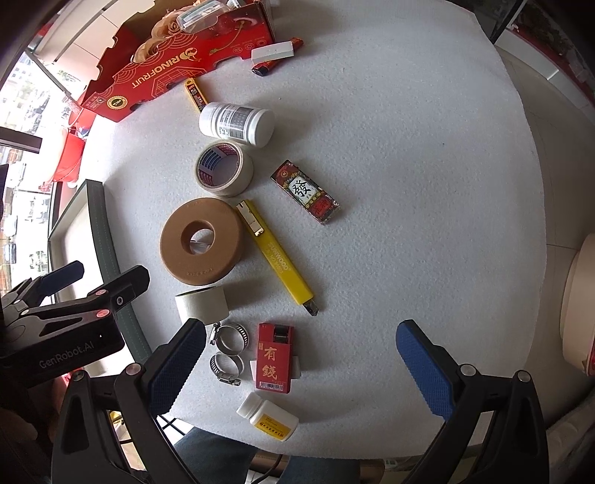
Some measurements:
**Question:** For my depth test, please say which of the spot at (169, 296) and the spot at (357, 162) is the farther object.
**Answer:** The spot at (169, 296).

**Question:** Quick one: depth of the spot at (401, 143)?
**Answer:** Around 19.1 centimetres.

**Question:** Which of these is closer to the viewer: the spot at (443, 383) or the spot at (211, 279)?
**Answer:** The spot at (443, 383).

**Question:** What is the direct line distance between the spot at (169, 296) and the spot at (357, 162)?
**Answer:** Around 24.9 centimetres.

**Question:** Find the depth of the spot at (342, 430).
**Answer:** Around 20.9 centimetres.

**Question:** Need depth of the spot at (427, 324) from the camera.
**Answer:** Around 19.4 centimetres.

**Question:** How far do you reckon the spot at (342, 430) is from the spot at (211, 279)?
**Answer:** Around 22.7 centimetres.

